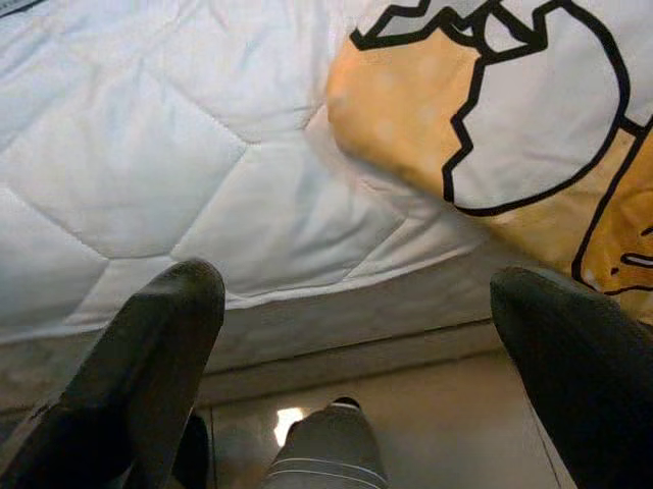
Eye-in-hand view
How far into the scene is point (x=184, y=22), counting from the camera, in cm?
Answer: Approx. 27.6 cm
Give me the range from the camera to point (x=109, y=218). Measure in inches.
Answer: Approx. 10.0 in
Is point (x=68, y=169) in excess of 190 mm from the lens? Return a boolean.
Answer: True
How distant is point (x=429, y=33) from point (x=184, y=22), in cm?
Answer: Approx. 16.2 cm
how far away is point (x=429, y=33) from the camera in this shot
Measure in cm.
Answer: Approx. 23.5 cm
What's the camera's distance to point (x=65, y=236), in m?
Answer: Approx. 0.254 m
